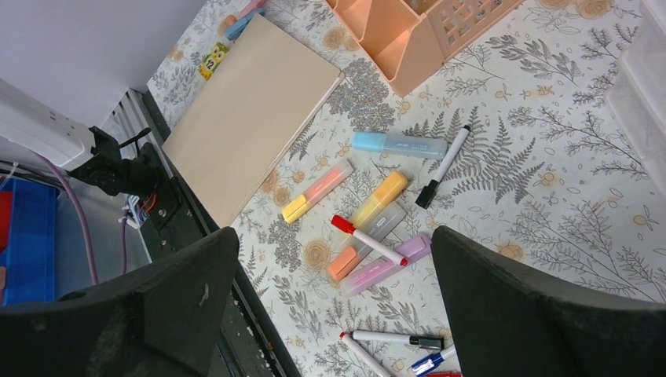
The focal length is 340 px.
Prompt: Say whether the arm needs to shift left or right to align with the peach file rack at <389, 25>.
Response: right

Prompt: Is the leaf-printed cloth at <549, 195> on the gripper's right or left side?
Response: right

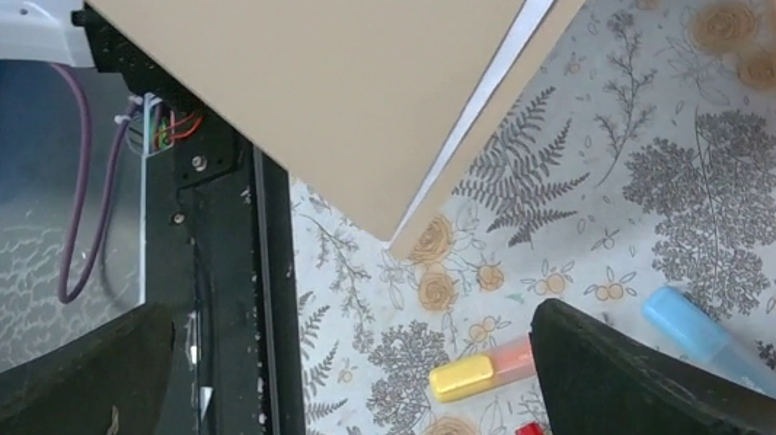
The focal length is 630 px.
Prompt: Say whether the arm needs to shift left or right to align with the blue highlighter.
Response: right

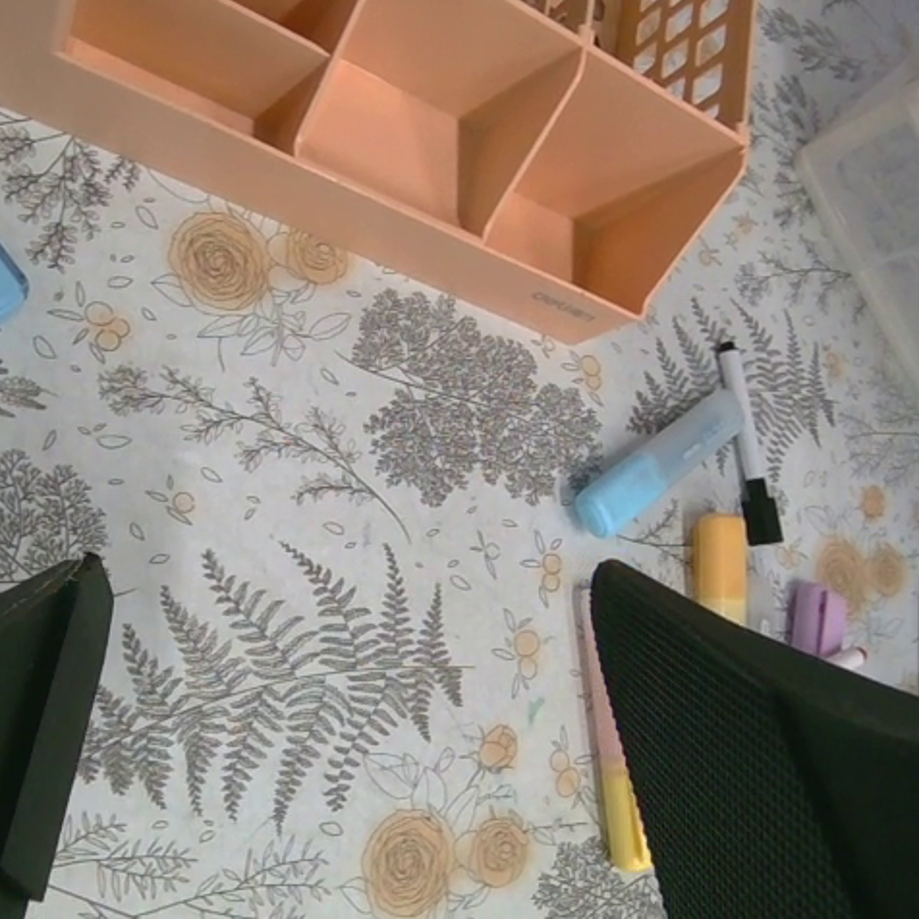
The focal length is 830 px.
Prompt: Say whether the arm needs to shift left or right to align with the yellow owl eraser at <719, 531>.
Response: right

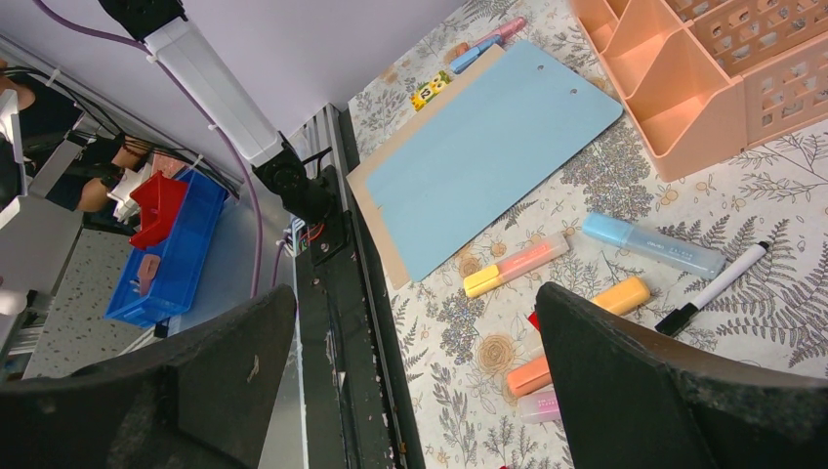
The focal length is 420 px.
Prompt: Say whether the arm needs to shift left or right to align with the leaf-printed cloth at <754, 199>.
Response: right

